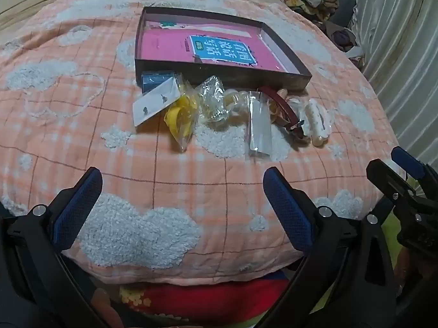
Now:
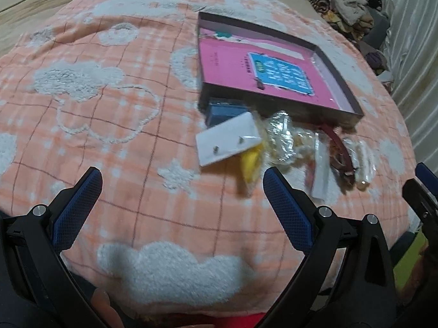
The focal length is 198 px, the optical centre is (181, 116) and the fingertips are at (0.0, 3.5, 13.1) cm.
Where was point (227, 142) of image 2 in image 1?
[154, 103]
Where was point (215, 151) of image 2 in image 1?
[145, 112]
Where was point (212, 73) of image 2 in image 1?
[152, 56]
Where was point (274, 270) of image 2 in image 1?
[221, 224]
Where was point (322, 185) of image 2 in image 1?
[261, 139]
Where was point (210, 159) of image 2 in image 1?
[142, 119]
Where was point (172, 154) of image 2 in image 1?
[113, 121]
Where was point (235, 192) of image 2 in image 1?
[169, 148]
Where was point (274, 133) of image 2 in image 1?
[206, 96]
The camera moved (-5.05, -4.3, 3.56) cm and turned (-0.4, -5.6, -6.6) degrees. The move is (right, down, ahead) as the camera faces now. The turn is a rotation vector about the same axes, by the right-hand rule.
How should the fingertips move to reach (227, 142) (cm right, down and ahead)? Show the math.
Match in image 1: (154, 103)
Lens distortion: small
With the camera's turn undone = (154, 103) rotated by (0.4, 5.6, 6.6) degrees = (175, 100)
Shift in x = 175 - 227 = -52 px
Pixels from centre = 175 - 181 = -6 px
Depth = (focal length · move right - pixels from centre · move ahead) / shift = (198 · (-5.05) - (-6) · 3.56) / (-52) = (-999.9 - (-21.36)) / (-52) = -978.54 / (-52) = 18.8 cm
Right of the camera ≈ 4.5 cm
Down from the camera ≈ 2.6 cm
From the fingertips = (right, down, depth) - fingertips = (4.5, 2.6, 18.8) - (0.0, 3.5, 13.1) = (4.5, -0.9, 5.7) cm
Between the fingers? no
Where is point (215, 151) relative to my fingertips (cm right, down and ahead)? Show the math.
Match in image 1: (145, 112)
Lens distortion: small
With the camera's turn undone = (145, 112) rotated by (0.4, 5.6, 6.6) degrees = (165, 108)
Shift in x = 165 - 215 = -50 px
Pixels from centre = 165 - 181 = -16 px
Depth = (focal length · move right - pixels from centre · move ahead) / shift = (198 · (-5.05) - (-16) · 3.56) / (-50) = (-999.9 - (-56.96)) / (-50) = -942.94 / (-50) = 18.9 cm
Right of the camera ≈ 3.4 cm
Down from the camera ≈ 3.4 cm
From the fingertips = (right, down, depth) - fingertips = (3.4, 3.4, 18.9) - (0.0, 3.5, 13.1) = (3.4, -0.1, 5.8) cm
Between the fingers? no
